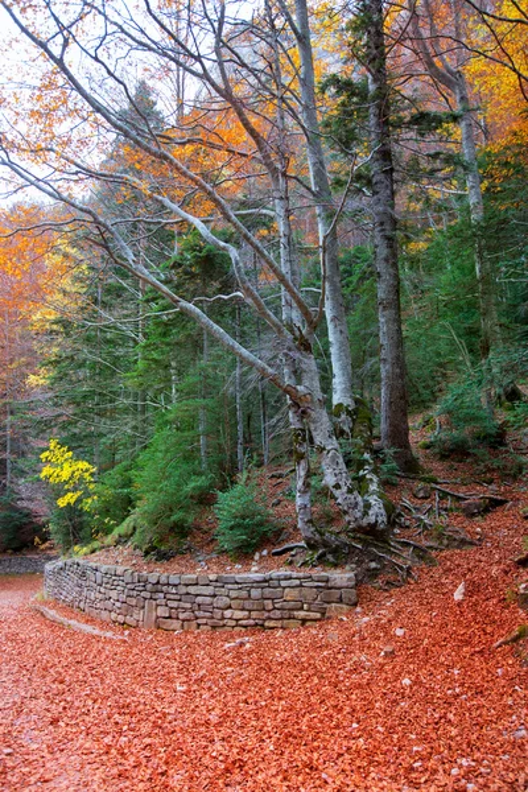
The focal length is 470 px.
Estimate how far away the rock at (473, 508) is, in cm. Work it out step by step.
Endpoints: (461, 510), (488, 504)
Real size ≈ 34.8 cm
Apparent size = √((488 - 461)² + (510 - 504)²) = 28 px
Distance = focal length · real size / apparent size = 470 · 34.8 / 28 = 584.1 cm
